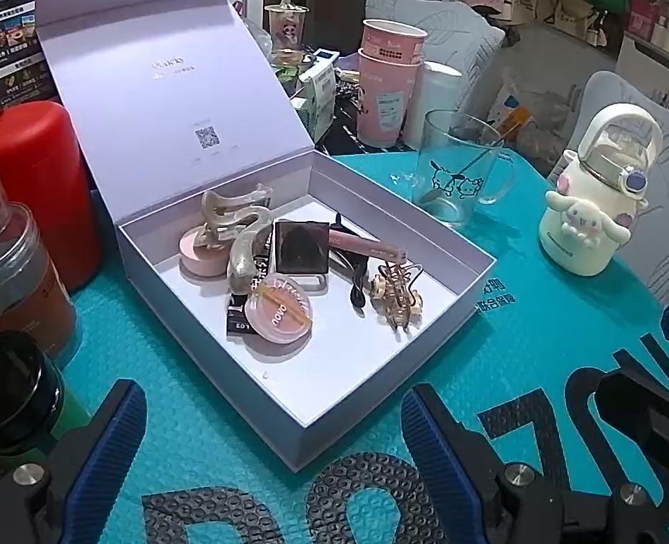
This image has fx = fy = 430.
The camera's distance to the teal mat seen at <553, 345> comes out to 35.8 centimetres.
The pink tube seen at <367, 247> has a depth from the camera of 35.6 centimetres.
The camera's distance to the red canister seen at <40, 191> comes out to 25.6 centimetres.
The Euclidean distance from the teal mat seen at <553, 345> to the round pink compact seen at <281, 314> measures 25.0 centimetres.
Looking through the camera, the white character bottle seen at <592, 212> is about 37.3 centimetres away.
